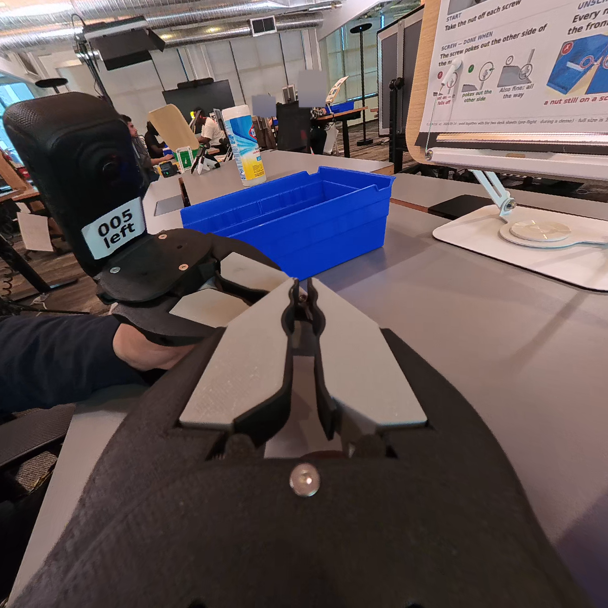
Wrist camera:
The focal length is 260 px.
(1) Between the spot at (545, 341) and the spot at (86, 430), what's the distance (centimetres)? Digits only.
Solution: 42.6
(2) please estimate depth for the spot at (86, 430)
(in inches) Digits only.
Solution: 9.5
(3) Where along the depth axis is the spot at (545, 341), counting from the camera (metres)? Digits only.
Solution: 0.225
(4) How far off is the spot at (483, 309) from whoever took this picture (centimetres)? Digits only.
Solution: 26.7
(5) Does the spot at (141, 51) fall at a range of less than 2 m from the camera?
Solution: yes
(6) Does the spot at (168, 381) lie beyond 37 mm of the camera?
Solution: yes
